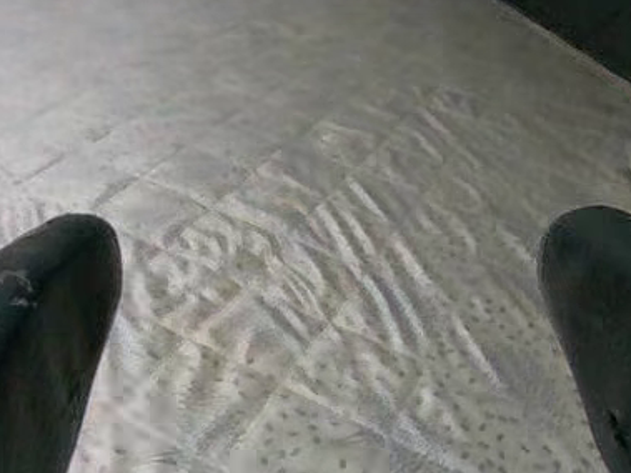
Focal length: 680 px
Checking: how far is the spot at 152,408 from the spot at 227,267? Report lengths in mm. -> roughly 187 millimetres
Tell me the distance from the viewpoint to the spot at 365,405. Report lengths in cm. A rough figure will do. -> roughly 59 centimetres
